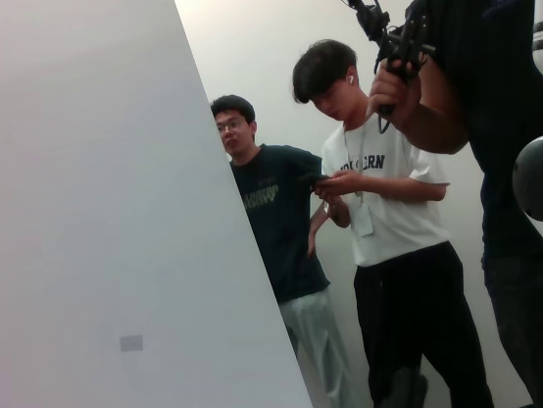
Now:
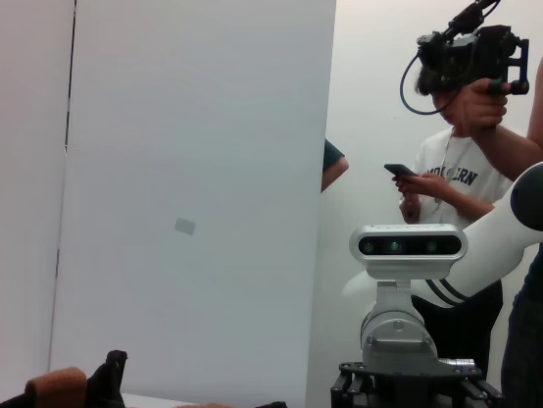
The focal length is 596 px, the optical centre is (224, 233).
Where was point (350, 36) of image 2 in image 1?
[215, 77]
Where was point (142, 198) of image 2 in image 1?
[72, 332]
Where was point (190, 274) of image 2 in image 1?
[158, 391]
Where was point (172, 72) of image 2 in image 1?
[51, 185]
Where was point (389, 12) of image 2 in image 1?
[241, 41]
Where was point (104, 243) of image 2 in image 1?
[49, 399]
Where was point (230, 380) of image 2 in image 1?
out of view
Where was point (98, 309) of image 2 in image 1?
out of view
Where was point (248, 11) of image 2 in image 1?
[106, 93]
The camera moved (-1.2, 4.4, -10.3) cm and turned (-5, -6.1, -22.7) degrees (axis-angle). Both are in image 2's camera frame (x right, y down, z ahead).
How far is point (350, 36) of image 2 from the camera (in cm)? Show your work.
Match in image 1: (215, 77)
Lens distortion: small
Without the rotation = (215, 77) rotated by (5, 6.1, 22.7) degrees = (351, 41)
Shift in y = 41 − 36 = 5 px, too small to triangulate
Depth ≈ 224.1 cm
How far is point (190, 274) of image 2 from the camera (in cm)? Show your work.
Match in image 1: (158, 391)
Lens distortion: small
Without the rotation = (158, 391) rotated by (5, 6.1, 22.7) degrees = (177, 312)
Shift in y = 312 − 274 = 38 px
Pixels from centre = 312 − 233 = 79 px
Depth = (focal length × move down − pixels from centre × move ahead) ÷ shift = (596 × 4.4 − 79 × (-10.3)) ÷ 38 = (2622.4 − (-813.7)) ÷ 38 = 3436.1 ÷ 38 = 90.4 cm
